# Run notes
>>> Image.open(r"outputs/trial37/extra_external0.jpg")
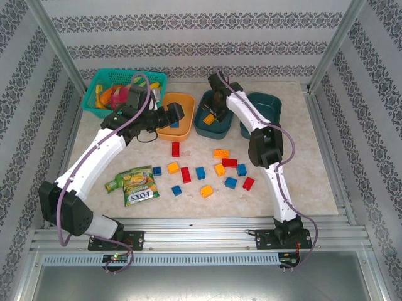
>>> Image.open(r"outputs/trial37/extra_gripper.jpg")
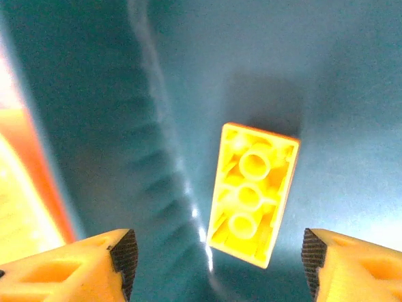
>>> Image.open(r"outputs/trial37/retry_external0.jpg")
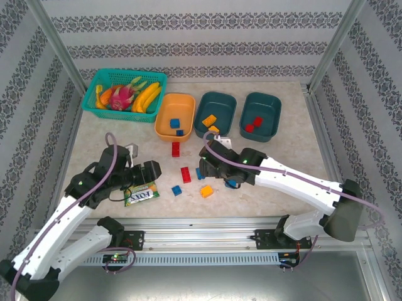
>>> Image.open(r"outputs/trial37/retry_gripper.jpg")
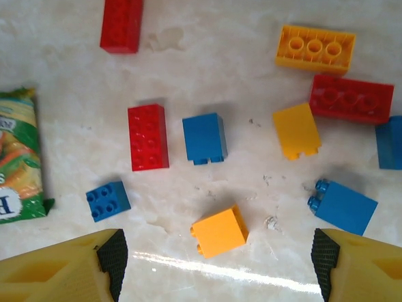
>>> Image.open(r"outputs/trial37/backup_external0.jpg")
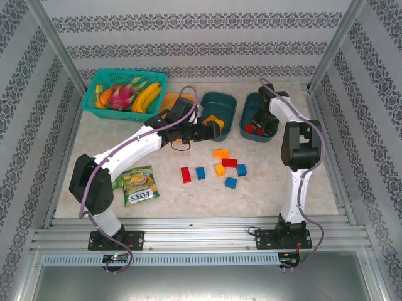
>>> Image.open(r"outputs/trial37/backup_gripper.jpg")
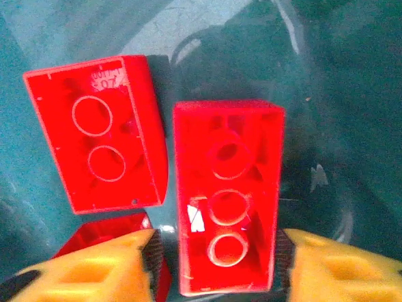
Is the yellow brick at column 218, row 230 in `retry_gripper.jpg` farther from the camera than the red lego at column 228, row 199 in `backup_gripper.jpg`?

Yes

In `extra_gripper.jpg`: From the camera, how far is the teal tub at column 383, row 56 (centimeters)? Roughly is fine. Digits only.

10

